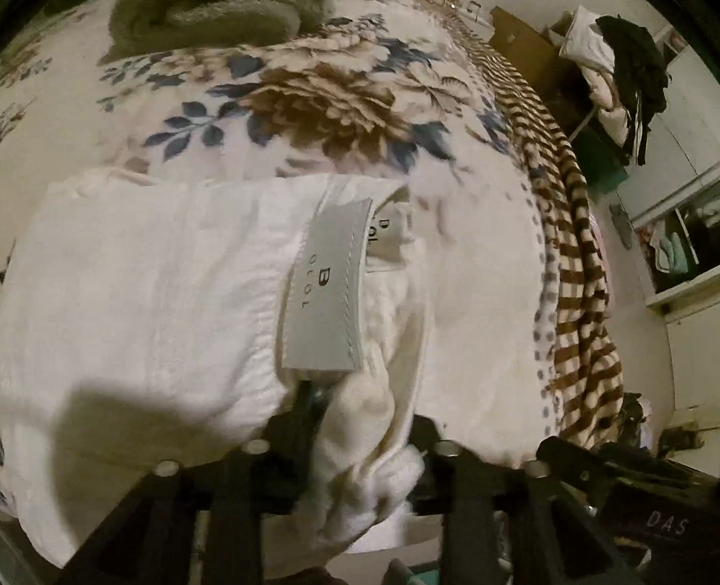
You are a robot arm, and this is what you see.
For this image, determine the depth of pixel (x=574, y=176). Give it in cm. Roughly is fine. Reply in plain English.
Its depth is about 29 cm.
hey which is further back, pixel (x=136, y=155) or pixel (x=423, y=74)
Reply in plain English.
Probably pixel (x=423, y=74).
I'd like the distance from the camera to pixel (x=334, y=104). Give it in cm. Roughly is fine. Reply in plain English.
That's 22 cm.
Determine whether pixel (x=479, y=368) is positioned at a distance of less than 40 cm from the camera.
Yep
